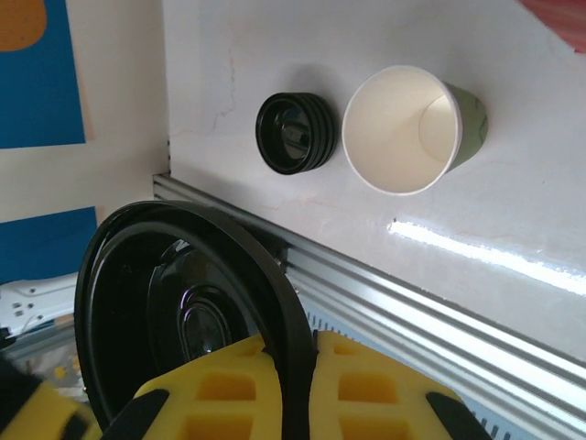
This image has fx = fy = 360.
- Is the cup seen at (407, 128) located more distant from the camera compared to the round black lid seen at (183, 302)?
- Yep.
